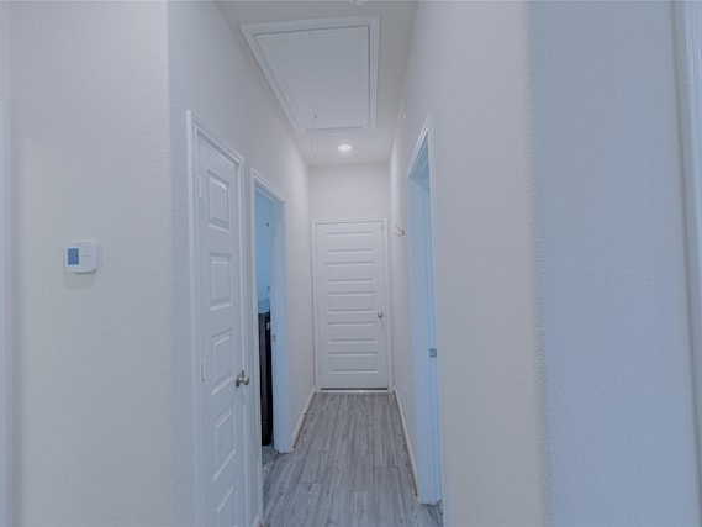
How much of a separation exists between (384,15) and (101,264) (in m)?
1.73

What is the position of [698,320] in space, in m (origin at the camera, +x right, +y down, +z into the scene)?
(0.60, 0.10, 0.63)

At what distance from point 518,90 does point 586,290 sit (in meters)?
0.39

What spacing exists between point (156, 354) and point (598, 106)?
1.41m

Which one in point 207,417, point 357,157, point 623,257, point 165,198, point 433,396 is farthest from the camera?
point 357,157

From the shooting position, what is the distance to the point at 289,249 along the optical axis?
321 centimetres

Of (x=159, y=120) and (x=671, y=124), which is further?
(x=159, y=120)

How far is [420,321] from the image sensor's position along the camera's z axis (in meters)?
2.28

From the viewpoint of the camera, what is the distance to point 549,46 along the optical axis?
64cm

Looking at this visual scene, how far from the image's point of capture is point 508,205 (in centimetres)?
74

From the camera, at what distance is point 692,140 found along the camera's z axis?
0.64 metres

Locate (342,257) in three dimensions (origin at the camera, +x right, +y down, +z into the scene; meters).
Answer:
(-0.10, -0.07, 4.33)

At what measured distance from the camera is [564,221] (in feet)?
2.10

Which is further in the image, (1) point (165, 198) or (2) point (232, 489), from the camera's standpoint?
(2) point (232, 489)

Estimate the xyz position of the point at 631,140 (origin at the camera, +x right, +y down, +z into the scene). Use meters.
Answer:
(0.50, -0.22, 0.65)

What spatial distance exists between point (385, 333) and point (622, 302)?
372cm

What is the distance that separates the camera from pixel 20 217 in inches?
51.4

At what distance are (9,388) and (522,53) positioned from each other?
1.84 m

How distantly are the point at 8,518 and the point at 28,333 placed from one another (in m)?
0.65

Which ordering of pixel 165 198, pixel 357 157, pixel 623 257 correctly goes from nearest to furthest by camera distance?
1. pixel 623 257
2. pixel 165 198
3. pixel 357 157

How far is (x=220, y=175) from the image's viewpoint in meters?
1.70

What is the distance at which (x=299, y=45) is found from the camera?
2033mm

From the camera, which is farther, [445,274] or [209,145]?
[209,145]
